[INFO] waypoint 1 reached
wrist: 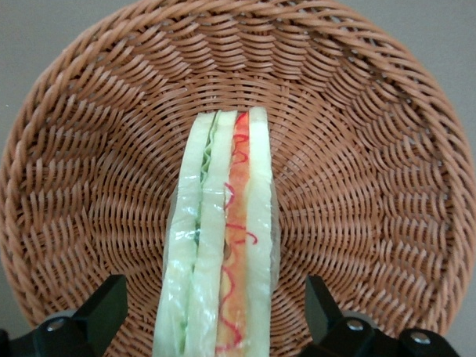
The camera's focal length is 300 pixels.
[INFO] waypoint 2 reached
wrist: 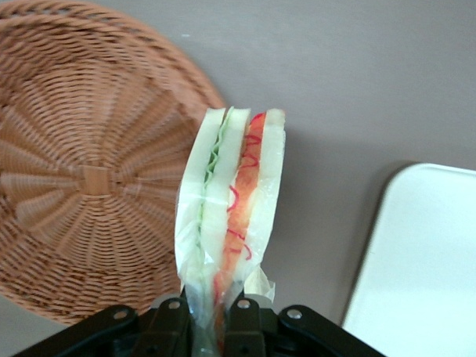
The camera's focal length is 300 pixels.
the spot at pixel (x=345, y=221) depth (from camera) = 30.7 cm
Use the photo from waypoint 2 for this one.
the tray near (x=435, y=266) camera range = 31.3 cm
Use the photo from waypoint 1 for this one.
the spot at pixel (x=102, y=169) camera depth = 22.3 cm
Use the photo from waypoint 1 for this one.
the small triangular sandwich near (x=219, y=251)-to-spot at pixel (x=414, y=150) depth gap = 4.6 cm
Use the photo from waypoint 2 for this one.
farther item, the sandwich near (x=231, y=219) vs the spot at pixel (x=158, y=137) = the spot at pixel (x=158, y=137)
